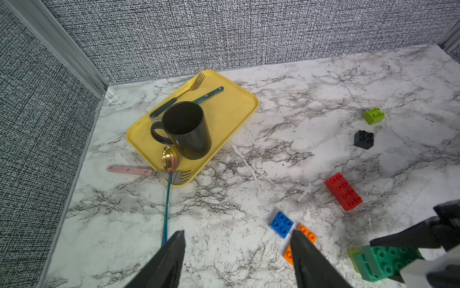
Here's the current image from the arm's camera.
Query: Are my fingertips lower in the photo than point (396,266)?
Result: no
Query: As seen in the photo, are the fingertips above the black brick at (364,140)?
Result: no
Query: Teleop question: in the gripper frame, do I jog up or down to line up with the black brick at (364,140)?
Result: down
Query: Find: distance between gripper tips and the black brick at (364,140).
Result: 15.5 in
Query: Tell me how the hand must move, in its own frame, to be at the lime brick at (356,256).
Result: 7.4 in right, 6.7 in down and 3.5 in forward
